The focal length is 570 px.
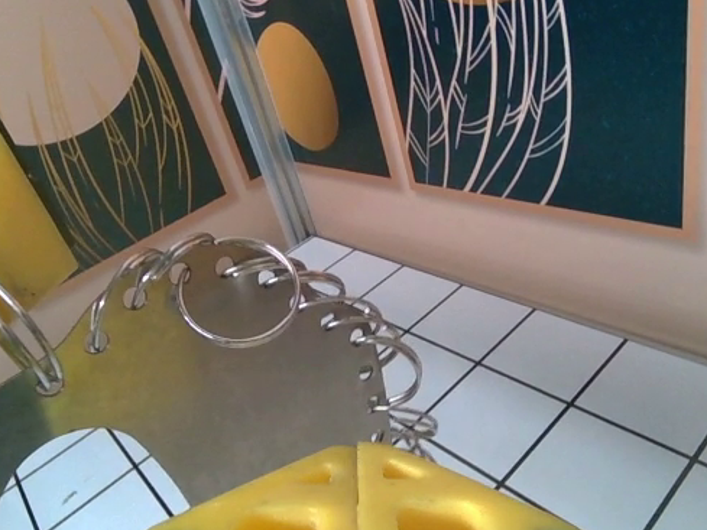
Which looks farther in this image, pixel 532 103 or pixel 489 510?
pixel 532 103

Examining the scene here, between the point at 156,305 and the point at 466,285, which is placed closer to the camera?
the point at 156,305

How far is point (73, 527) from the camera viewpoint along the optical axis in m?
0.524

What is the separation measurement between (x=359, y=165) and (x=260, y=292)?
0.663m

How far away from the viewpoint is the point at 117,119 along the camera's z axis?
0.739 m

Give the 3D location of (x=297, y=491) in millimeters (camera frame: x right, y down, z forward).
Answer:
(-7, 30, 74)

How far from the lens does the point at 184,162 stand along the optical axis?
81.0cm

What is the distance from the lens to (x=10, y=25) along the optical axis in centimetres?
64.0

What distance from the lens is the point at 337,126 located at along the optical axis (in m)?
0.756

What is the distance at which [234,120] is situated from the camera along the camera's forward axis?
844 mm

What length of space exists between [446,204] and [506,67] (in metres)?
0.194

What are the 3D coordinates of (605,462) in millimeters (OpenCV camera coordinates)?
(194, 153, 440)

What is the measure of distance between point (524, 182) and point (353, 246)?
0.325 m

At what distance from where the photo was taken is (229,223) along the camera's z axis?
877 mm

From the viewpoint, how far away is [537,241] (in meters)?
0.601

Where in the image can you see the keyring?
(294, 303)

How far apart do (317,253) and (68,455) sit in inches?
16.48

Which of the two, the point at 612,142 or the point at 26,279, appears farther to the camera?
the point at 612,142
